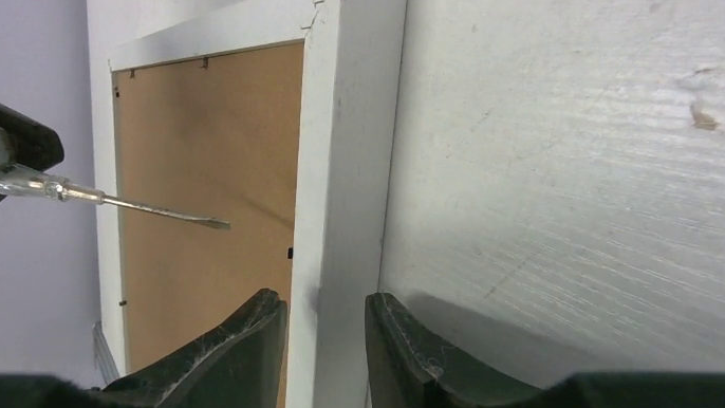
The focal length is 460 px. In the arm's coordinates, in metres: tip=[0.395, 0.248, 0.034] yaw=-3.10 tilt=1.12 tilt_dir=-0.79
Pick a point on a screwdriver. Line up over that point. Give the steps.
Screwdriver: at (23, 181)
Where the gripper would land: (329, 298)
Offset right in the image ≈ -0.096 m
Offset up in the image ≈ 0.037 m
Image right, in the arm's axes = (cos(yaw), sin(yaw)) = (cos(-3.10), sin(-3.10)) = (-0.999, -0.042)
Image up, in the arm's axes = (-sin(yaw), cos(yaw)) = (0.042, -0.999)
Move = offset right * image right + offset up * image up = -0.096 * (-0.999, -0.042) + 0.037 * (0.042, -0.999) = (0.097, -0.033) m
Target = tip + move = (0.395, 0.248) + (0.097, -0.033) = (0.492, 0.215) m
Length of the move = sqrt(0.097^2 + (-0.033)^2) = 0.102 m
Lined up before moving (within 0.02 m)? 0.102 >= 0.02, so no
